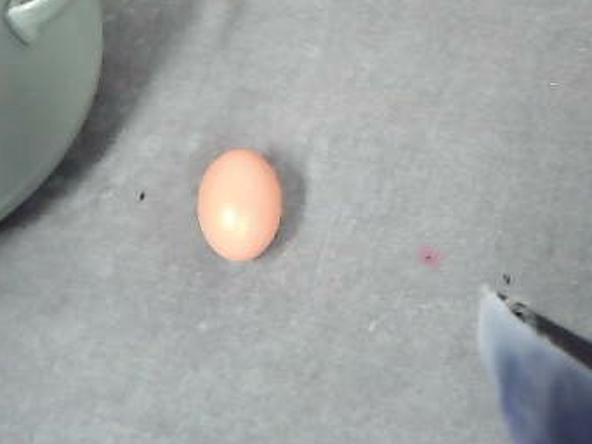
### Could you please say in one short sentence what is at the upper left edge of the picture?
It is a rounded, pale green object that is only partly in view.

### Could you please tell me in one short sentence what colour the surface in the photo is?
The surface is grey.

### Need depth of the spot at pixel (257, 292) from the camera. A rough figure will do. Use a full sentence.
Looking through the camera, the spot at pixel (257, 292) is about 40 centimeters away.

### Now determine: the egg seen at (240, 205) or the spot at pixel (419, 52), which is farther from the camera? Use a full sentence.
From the camera's viewpoint, the farther of the egg seen at (240, 205) and the spot at pixel (419, 52) is the spot at pixel (419, 52).

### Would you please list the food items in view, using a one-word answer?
Egg

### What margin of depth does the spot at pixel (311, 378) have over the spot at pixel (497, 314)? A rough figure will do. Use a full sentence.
The camera's distance to the spot at pixel (311, 378) is greater than its distance to the spot at pixel (497, 314) by 24 centimeters.

